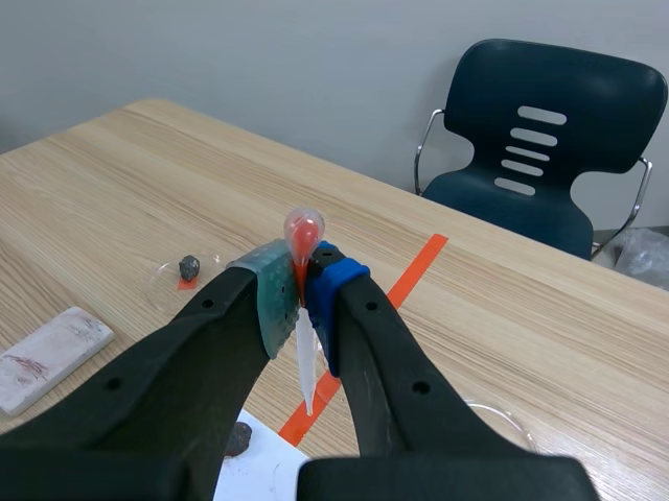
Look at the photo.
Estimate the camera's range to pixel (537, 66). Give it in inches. Approximately 35.7 in.
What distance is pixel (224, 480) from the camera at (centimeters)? Approximately 32.1 cm.
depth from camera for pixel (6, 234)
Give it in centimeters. Approximately 52.0 cm.
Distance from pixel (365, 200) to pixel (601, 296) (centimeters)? Approximately 31.8 cm.
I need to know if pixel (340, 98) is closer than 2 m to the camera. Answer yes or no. Yes.
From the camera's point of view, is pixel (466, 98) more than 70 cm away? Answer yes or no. Yes.
